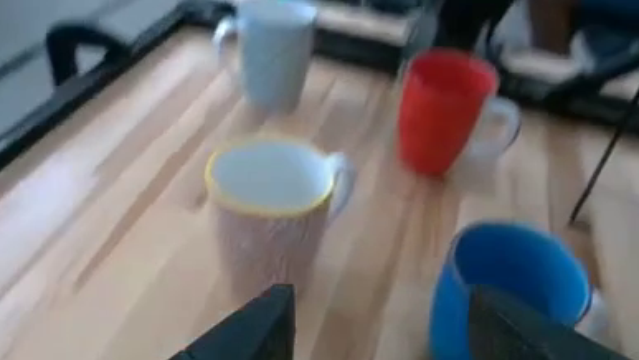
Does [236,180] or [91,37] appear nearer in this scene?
[236,180]

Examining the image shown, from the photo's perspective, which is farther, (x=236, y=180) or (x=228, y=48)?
(x=228, y=48)

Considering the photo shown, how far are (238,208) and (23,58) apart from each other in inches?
94.21

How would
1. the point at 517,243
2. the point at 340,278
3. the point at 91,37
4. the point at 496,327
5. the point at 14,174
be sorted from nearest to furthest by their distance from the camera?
1. the point at 496,327
2. the point at 517,243
3. the point at 340,278
4. the point at 14,174
5. the point at 91,37

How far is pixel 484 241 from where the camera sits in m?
0.348

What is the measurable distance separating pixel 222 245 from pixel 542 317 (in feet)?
0.994

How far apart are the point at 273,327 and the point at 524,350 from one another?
0.038 meters

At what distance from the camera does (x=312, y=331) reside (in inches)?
15.36

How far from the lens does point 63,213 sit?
0.457 m

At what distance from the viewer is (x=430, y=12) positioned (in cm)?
69.5

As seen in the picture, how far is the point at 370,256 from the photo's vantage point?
45.5 centimetres

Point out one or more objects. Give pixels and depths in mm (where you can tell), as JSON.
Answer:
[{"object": "red mug", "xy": [446, 109], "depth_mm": 483}, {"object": "cream mug", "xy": [274, 203]}, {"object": "blue mug", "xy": [454, 316], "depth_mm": 316}]

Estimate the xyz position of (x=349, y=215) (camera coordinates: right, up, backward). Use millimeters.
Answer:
(28, -33, -494)

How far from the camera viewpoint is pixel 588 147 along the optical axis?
0.633 metres

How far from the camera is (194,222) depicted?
0.465 m

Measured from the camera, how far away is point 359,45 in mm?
745

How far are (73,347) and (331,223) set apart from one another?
0.227m

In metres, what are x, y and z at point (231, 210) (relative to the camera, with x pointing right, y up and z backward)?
(-0.054, -0.019, -0.335)
